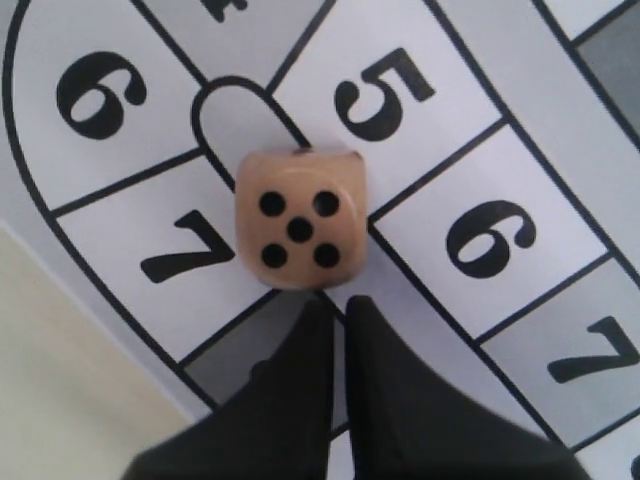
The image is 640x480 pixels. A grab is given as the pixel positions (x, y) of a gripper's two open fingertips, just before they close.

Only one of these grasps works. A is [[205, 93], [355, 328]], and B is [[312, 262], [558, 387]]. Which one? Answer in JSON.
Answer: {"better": "A", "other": "finger_hits_object"}

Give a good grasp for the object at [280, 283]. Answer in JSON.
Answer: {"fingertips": [[204, 204], [406, 208]]}

